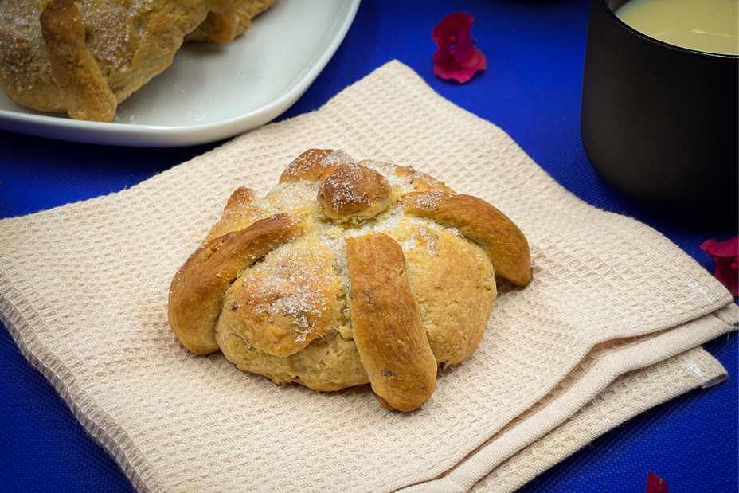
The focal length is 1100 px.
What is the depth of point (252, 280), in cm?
34.7
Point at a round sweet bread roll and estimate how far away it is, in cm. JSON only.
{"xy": [347, 279], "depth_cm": 34.6}
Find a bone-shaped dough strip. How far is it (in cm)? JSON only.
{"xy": [388, 324], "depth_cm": 33.7}
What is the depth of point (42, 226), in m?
0.390
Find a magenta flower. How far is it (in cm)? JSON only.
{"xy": [456, 48], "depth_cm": 48.8}
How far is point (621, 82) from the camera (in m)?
0.377
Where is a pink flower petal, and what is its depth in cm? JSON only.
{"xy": [459, 63], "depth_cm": 48.8}
